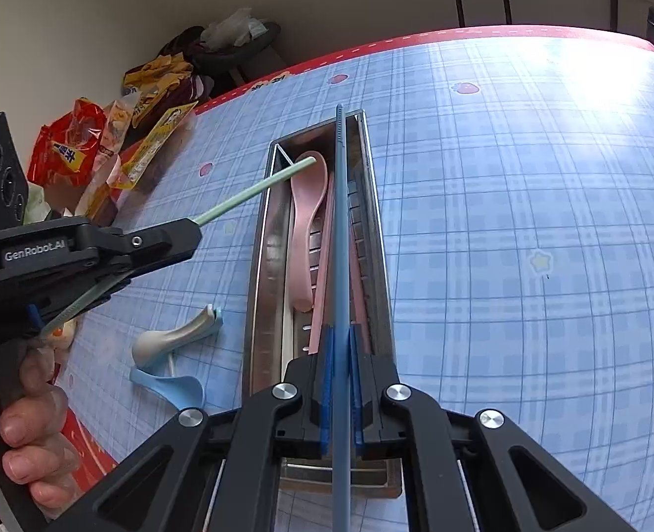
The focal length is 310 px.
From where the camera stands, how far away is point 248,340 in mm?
193

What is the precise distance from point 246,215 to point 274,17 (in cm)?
108.3

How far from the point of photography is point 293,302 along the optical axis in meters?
0.226

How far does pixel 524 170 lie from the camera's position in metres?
0.199

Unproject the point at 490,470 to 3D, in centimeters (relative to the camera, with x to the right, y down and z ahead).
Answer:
(3.7, 4.8, 5.1)

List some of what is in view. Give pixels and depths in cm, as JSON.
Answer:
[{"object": "blue chopstick", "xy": [340, 272], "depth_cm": 13.0}, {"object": "counter", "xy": [514, 222], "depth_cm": 18.8}, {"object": "steel tray", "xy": [262, 232], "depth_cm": 22.9}]

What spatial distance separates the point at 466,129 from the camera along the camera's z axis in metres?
0.240

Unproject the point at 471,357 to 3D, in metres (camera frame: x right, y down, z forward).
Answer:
(0.089, 0.057, 0.167)

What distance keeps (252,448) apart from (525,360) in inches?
6.49

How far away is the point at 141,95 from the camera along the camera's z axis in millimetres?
759

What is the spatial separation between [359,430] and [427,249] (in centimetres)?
16.3

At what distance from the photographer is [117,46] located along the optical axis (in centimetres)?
70.1

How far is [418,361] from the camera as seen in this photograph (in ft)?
0.592

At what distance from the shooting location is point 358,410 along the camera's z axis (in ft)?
0.250

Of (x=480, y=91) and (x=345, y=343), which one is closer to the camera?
(x=345, y=343)

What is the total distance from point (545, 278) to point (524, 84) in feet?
0.742

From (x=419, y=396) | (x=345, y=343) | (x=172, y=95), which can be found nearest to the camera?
(x=419, y=396)

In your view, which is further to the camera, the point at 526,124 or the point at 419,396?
the point at 526,124
